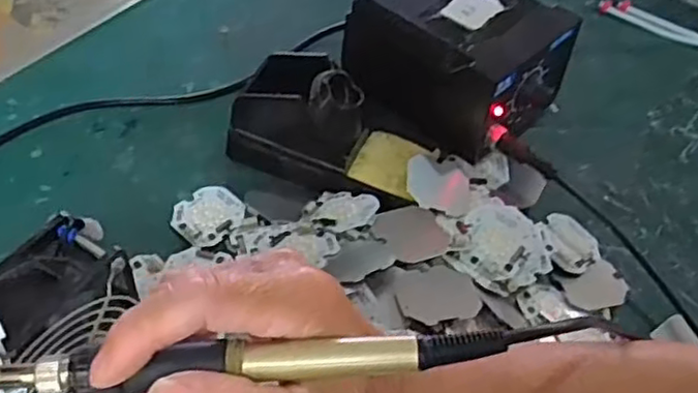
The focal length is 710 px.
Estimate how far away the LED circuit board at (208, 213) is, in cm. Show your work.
Endpoints: (181, 237), (233, 193)
True size ~ 4.7 cm
Apparent size = sqrt((233 - 181)**2 + (237 - 193)**2) = 68 px
Depth = focal length * true size / apparent size = 710 * 4.7 / 68 = 49.1 cm
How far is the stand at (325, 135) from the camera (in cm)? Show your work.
Endpoints: (232, 104), (414, 143)
True size ~ 13.4 cm
Apparent size = sqrt((414 - 232)**2 + (143 - 104)**2) = 186 px
Depth = focal length * true size / apparent size = 710 * 13.4 / 186 = 51.2 cm
